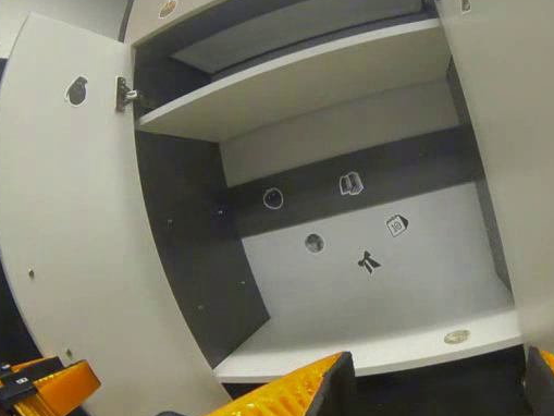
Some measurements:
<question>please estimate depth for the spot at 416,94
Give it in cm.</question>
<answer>53.8 centimeters.</answer>
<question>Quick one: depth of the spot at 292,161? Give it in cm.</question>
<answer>64.6 centimeters.</answer>
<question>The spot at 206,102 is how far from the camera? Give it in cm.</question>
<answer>47.0 centimeters.</answer>
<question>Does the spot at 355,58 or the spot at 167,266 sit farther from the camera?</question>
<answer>The spot at 167,266.</answer>
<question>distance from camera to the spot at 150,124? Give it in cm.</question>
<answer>50.5 centimeters.</answer>
